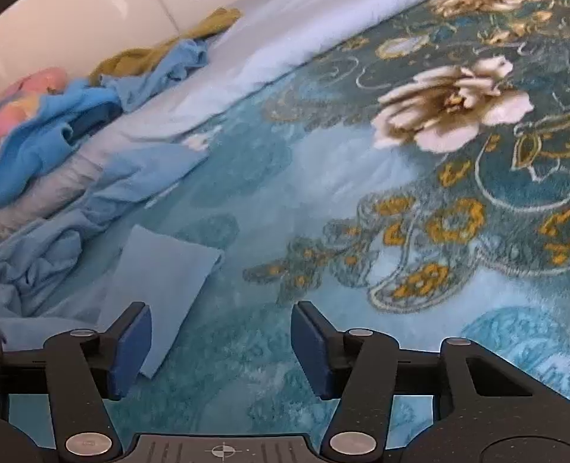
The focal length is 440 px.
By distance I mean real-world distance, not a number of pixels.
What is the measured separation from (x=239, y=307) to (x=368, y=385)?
0.729ft

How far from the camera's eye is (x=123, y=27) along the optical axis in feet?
5.676

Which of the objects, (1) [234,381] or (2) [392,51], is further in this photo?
(2) [392,51]

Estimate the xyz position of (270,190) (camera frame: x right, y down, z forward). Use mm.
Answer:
(-13, -37, 401)

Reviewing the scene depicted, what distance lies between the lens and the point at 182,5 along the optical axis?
1752 mm

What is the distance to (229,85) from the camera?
24.82 inches

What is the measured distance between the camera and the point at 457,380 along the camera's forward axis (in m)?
0.077

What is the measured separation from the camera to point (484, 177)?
0.904 ft

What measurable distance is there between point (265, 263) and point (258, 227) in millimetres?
51

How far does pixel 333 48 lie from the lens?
63.2cm

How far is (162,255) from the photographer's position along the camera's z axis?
347 mm

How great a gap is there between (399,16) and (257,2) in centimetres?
56.4

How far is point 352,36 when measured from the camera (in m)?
0.631

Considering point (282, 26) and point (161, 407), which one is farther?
point (282, 26)

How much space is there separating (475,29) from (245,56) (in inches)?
13.79

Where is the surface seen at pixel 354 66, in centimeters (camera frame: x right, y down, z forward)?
(9.3, -20.8, 54.1)

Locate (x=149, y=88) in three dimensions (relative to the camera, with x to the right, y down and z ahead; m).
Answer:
(-0.237, -0.254, 0.738)

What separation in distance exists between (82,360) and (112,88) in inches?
31.51

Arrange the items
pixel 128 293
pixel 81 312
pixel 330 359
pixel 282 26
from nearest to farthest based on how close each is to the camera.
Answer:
pixel 330 359 < pixel 128 293 < pixel 81 312 < pixel 282 26

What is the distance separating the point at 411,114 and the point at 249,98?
31.5 centimetres

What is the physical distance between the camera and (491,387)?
0.080 m

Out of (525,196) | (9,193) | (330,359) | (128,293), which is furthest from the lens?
(9,193)

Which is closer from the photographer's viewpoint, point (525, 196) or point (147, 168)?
point (525, 196)
